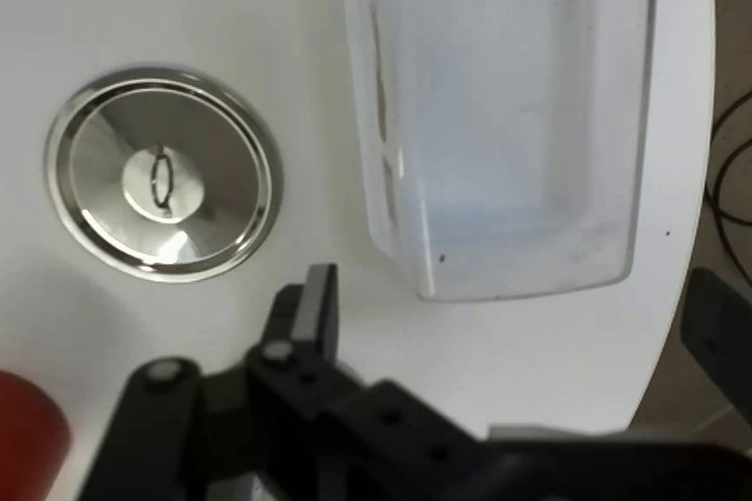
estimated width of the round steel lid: 10 centimetres.
